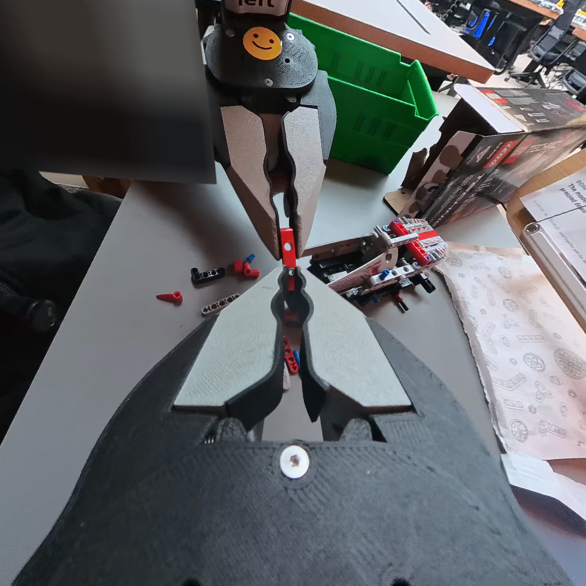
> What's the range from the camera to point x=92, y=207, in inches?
11.8 inches.
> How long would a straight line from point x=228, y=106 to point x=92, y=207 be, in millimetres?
248 millimetres.
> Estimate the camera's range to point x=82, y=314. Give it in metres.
0.206 metres.
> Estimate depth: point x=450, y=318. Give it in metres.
0.292 metres.
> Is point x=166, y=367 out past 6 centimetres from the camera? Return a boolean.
True
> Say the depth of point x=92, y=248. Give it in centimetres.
26.0 centimetres.
